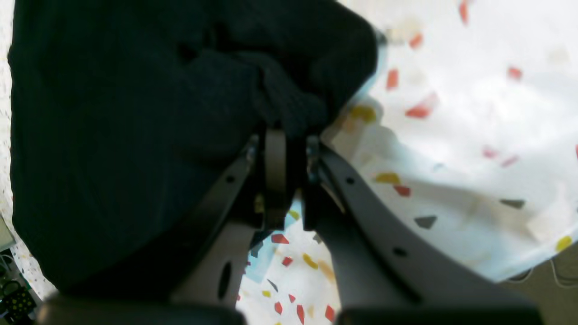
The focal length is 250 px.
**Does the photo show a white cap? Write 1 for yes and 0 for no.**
0

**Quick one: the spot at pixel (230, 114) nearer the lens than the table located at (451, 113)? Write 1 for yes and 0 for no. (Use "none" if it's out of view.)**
0

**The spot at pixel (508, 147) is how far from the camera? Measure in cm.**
9.7 cm.

